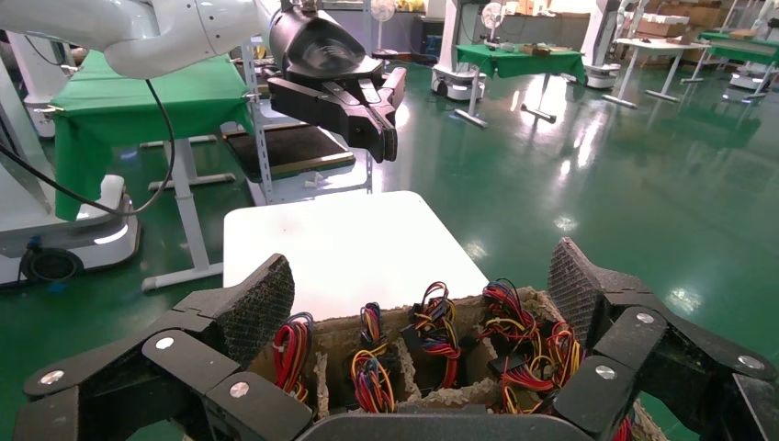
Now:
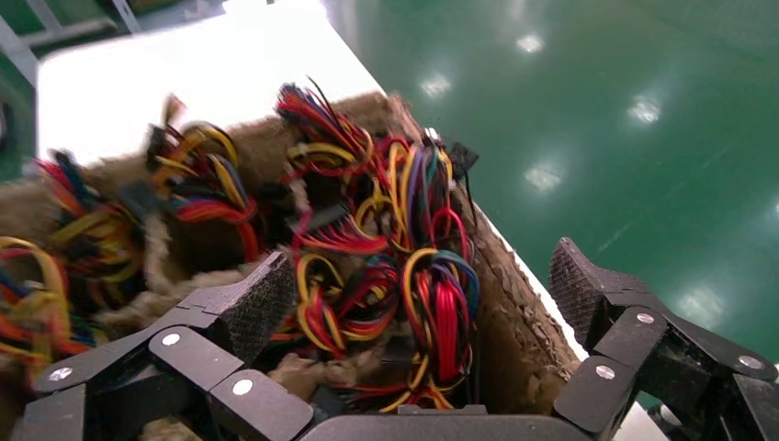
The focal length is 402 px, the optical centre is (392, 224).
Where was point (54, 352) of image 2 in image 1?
hidden
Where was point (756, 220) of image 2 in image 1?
out of view
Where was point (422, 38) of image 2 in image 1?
[471, 210]
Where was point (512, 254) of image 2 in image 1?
hidden
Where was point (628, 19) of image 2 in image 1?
[650, 215]
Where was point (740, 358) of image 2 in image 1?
on the gripper
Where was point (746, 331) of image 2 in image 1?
out of view
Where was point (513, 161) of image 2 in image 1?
hidden
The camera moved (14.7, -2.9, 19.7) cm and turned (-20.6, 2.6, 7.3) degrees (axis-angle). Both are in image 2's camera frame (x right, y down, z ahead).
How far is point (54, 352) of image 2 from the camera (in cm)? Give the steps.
Same point in image 1: hidden, so can't triangulate
Estimated depth ~ 18.9 cm
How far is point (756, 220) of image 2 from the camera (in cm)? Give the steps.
Same point in image 1: out of view, so can't triangulate
Estimated depth ~ 130.0 cm
